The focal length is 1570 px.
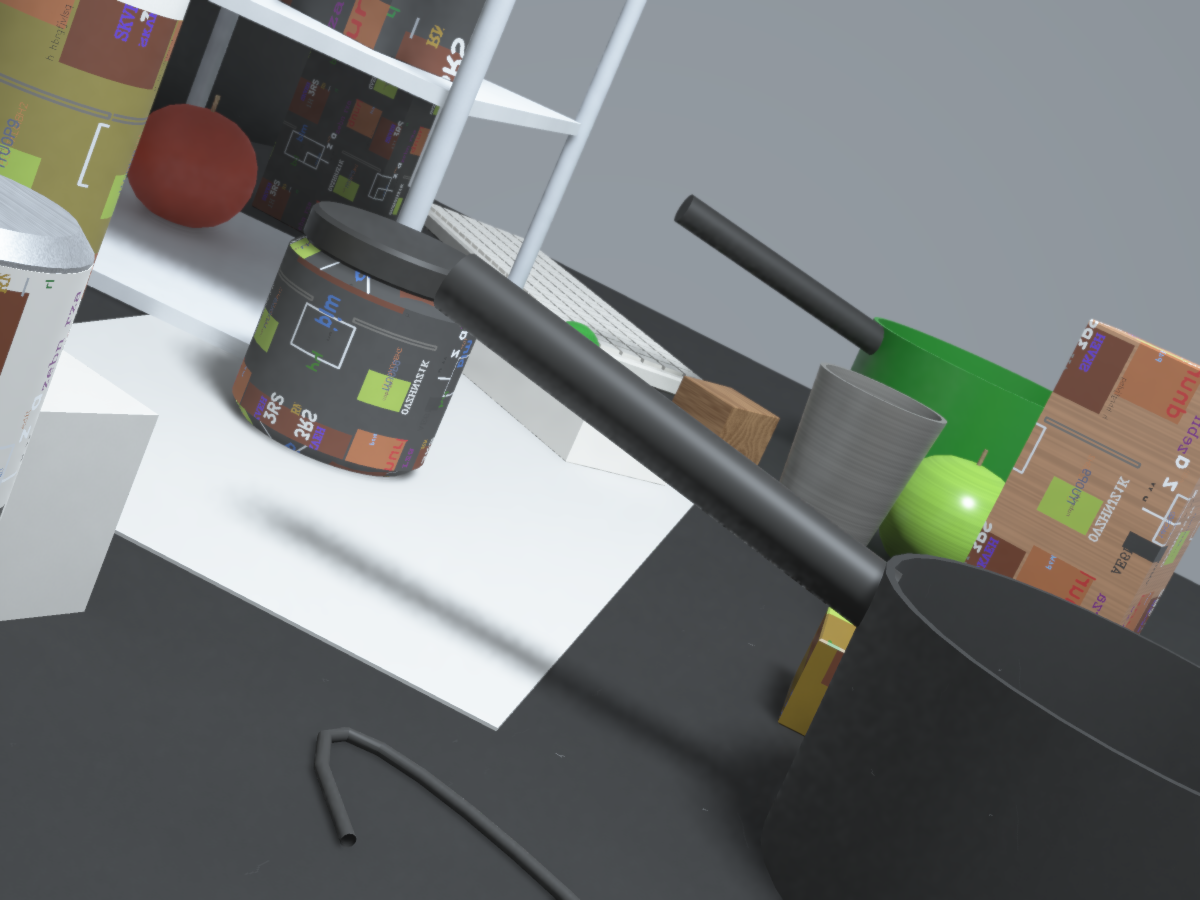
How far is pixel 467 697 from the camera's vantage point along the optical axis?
49.9cm

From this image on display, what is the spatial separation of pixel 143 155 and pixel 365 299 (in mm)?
341

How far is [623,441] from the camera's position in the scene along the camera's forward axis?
498 mm

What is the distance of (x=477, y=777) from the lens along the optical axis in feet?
1.49

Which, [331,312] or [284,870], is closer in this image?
[284,870]

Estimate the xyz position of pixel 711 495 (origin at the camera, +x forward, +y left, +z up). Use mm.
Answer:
(490, -35, -14)

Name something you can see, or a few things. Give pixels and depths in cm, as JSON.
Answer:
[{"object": "cup", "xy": [857, 448], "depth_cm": 82.4}]

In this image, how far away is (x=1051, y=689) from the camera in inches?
21.99

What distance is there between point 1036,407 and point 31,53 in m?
0.70

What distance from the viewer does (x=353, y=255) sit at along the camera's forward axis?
0.64m

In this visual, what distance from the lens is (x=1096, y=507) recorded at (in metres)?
0.65

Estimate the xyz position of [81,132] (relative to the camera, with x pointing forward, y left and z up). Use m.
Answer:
(0.540, 0.178, 0.109)

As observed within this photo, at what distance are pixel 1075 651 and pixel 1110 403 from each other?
138mm

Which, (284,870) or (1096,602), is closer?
(284,870)

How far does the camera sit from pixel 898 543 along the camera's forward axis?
915mm

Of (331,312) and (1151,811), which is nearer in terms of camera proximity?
(1151,811)

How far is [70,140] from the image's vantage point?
0.54 meters

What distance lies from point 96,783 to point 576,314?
886 mm
